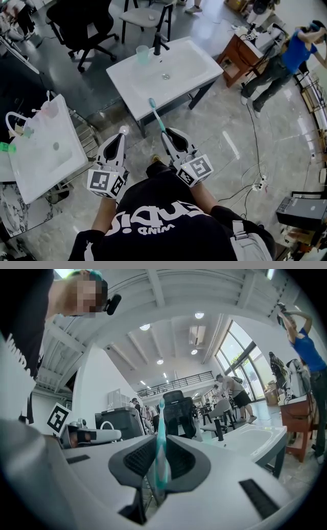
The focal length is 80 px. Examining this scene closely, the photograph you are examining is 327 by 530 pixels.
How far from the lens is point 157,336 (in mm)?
4204

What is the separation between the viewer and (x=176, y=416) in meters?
1.105

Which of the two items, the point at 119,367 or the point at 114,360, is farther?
the point at 119,367

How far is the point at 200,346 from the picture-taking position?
188.76 inches

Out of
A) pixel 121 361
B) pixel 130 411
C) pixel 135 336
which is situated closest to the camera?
pixel 130 411

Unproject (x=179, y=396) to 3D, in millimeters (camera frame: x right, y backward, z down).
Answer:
(224, -1046, -12)

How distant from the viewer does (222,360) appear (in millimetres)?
4280

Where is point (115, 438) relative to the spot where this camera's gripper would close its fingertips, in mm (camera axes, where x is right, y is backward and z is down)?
(-108, -49, 48)

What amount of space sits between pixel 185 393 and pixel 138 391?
411.0cm

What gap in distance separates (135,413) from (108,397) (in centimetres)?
170.0

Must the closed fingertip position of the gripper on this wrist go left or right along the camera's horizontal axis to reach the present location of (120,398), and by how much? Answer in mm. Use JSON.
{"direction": "left", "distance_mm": 1324}

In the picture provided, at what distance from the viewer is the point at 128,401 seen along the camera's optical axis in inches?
119.15

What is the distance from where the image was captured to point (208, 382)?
5.595 meters

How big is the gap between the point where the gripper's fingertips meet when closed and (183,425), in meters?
1.058

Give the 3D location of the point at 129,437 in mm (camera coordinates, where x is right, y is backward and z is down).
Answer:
(-489, -984, 579)

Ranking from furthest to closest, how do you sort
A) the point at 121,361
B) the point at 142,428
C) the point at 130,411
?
the point at 121,361, the point at 142,428, the point at 130,411

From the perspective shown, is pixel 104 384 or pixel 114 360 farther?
pixel 114 360

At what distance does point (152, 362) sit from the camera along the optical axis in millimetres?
6368

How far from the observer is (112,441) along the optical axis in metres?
0.151

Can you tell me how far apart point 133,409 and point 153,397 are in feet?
15.936

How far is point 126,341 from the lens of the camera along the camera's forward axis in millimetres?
4006

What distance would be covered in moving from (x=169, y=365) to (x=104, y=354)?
201.28 inches

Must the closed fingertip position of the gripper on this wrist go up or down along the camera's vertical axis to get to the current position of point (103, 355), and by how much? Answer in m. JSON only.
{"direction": "up", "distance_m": 1.659}

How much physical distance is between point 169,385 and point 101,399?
515.6 centimetres

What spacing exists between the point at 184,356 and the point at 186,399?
642.5 cm

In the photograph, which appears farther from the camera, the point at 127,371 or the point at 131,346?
the point at 127,371

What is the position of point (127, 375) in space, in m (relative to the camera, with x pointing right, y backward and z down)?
(-3.272, -6.591, -2.065)
